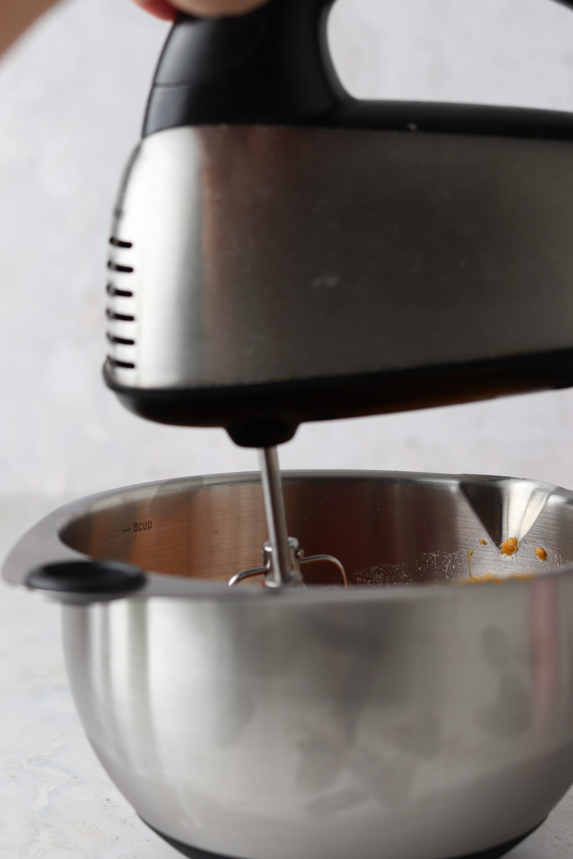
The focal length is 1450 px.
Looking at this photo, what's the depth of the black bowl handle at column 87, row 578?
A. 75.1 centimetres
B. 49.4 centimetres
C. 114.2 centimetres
B
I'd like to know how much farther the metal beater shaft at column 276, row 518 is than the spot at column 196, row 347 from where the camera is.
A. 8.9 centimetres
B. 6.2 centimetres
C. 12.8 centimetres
A
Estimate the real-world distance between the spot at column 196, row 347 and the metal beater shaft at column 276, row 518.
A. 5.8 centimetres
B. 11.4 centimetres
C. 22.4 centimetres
B
